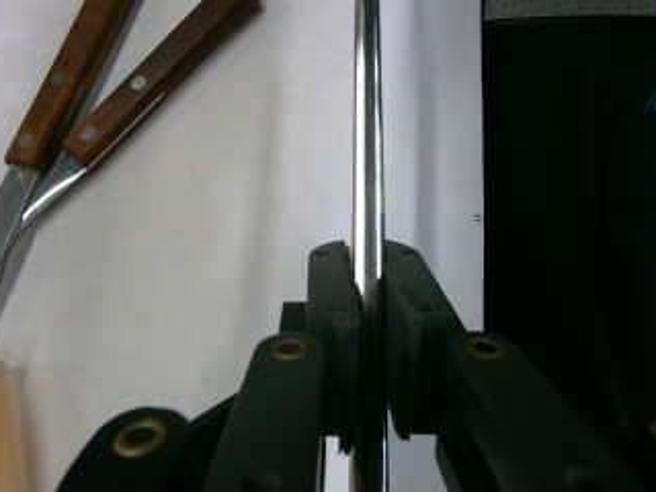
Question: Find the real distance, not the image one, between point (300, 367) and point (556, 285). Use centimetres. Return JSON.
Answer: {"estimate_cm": 16.6}

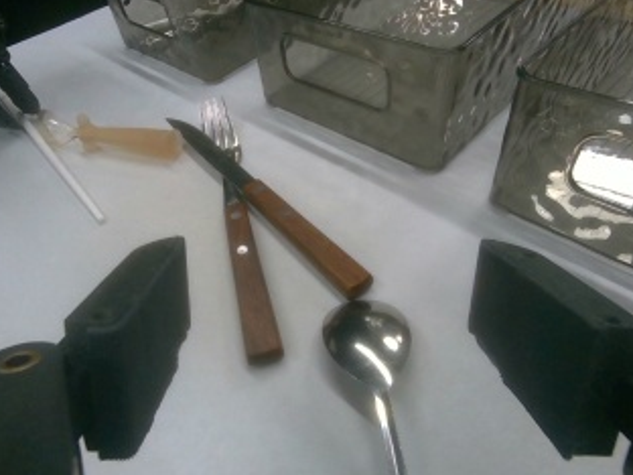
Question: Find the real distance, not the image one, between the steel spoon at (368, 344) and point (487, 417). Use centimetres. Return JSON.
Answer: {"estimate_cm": 5.2}

